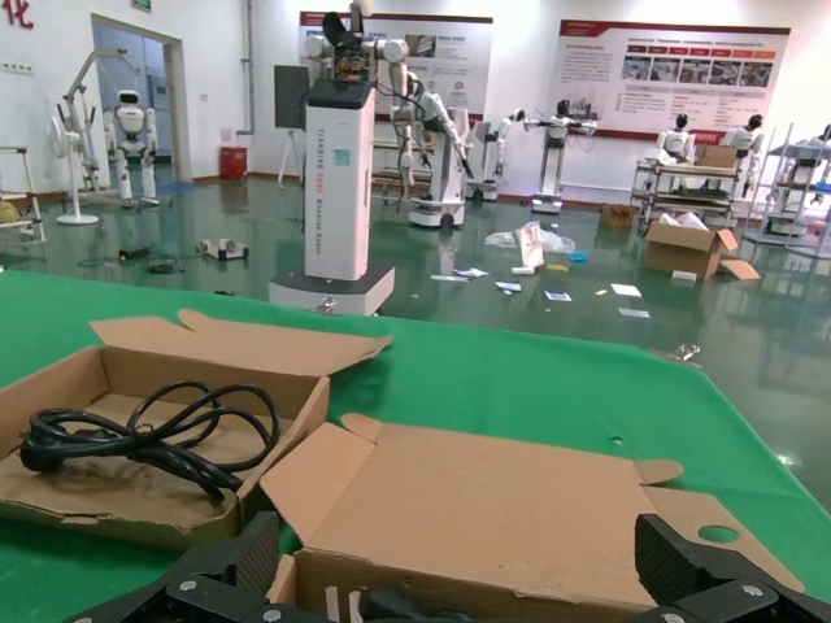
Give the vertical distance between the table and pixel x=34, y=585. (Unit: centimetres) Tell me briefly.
Pixel x=34, y=585 is 0.0 centimeters above the table.
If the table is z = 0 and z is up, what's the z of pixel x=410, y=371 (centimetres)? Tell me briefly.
Pixel x=410, y=371 is 0.0 centimeters above the table.
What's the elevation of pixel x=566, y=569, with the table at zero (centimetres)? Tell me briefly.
Relative to the table, the height of pixel x=566, y=569 is 4.0 centimeters.
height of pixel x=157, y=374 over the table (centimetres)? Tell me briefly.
Relative to the table, the height of pixel x=157, y=374 is 2.8 centimeters.
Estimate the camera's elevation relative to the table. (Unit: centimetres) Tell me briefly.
The camera is 27.8 centimeters above the table.
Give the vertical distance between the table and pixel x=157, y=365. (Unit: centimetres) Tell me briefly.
Pixel x=157, y=365 is 3.9 centimeters above the table.
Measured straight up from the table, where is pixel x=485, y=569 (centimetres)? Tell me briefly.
Pixel x=485, y=569 is 4.7 centimeters above the table.
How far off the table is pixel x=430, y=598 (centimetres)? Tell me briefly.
Measured up from the table, pixel x=430, y=598 is at 4.0 centimeters.
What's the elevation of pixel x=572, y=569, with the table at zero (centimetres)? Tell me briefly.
Relative to the table, the height of pixel x=572, y=569 is 3.9 centimeters.
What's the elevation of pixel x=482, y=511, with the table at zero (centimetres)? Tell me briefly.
Measured up from the table, pixel x=482, y=511 is at 2.8 centimeters.
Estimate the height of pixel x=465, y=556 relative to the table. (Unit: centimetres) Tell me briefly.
Measured up from the table, pixel x=465, y=556 is at 4.5 centimeters.
